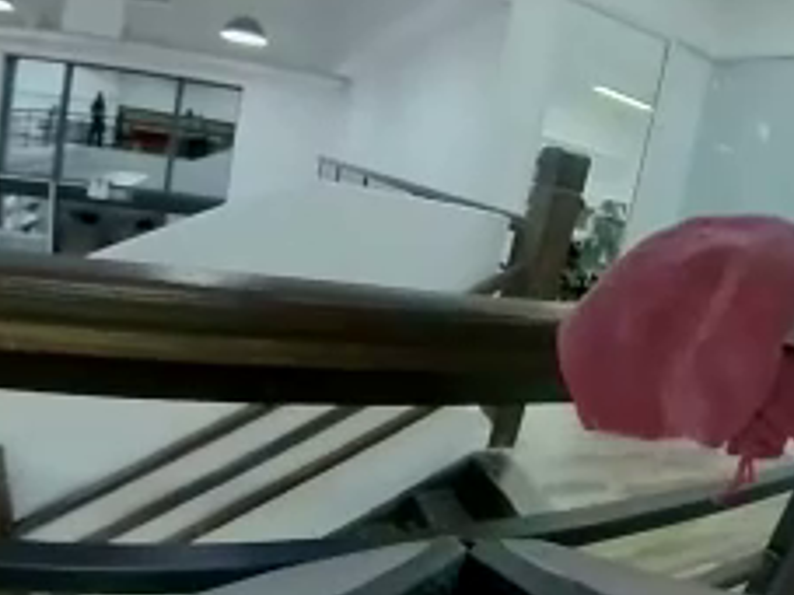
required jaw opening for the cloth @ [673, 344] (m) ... 0.107
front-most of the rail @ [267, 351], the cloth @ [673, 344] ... cloth
